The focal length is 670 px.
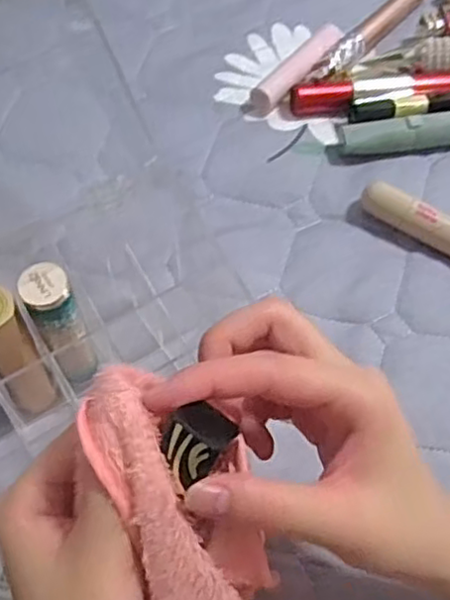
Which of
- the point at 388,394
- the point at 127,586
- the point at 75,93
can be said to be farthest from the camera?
the point at 75,93

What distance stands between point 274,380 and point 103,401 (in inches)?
2.20

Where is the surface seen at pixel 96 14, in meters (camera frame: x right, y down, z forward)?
(-0.090, -0.193, 0.503)

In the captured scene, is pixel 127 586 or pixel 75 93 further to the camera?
pixel 75 93

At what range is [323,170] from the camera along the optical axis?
439 mm

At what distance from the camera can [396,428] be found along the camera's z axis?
0.760 feet

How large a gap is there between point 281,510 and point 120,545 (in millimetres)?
53

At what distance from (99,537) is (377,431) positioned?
0.327ft

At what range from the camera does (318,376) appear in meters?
0.227

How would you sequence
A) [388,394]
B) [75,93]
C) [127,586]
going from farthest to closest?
[75,93] > [388,394] > [127,586]

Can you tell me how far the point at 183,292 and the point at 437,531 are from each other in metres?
0.204

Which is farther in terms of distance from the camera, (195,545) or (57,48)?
(57,48)

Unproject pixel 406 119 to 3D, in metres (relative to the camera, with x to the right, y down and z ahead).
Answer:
(0.110, -0.105, 0.436)

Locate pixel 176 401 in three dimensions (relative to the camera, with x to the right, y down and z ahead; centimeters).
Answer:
(-1.6, 3.4, 21.1)

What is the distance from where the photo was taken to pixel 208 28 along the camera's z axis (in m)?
0.502

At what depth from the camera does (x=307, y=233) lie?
0.414 m

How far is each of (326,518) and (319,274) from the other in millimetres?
208

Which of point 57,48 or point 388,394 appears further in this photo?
point 57,48

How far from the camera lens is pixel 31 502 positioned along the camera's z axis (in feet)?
0.726

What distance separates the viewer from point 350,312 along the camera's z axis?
0.387 m

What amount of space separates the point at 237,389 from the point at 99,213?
0.766ft

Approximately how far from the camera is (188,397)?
21.2 cm

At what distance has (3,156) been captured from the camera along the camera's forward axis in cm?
43.9
